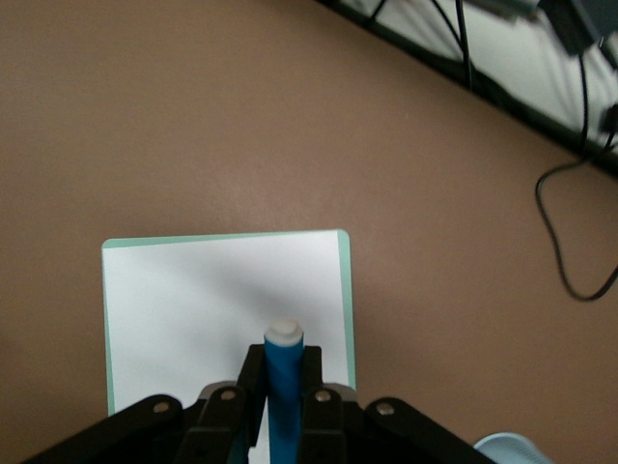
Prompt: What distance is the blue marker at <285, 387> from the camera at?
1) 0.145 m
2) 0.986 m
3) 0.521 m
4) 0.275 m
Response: 1)

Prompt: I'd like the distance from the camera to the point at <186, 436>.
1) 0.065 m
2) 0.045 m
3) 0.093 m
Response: 3)

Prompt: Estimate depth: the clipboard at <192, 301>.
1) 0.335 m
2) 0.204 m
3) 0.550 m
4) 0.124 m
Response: 1)

